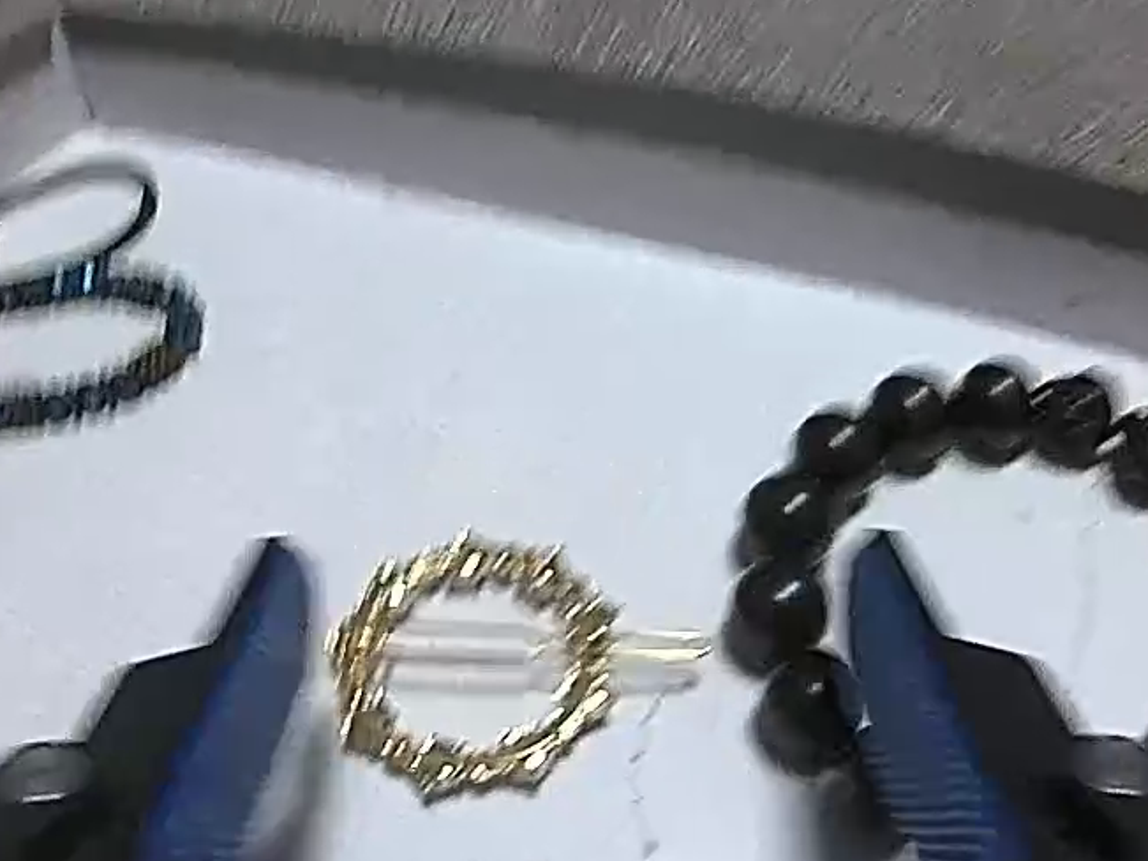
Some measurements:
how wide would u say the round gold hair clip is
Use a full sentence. The real width of the round gold hair clip is roughly 4.0 centimeters.
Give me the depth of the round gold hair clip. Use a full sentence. Looking through the camera, the round gold hair clip is about 15.9 centimeters away.
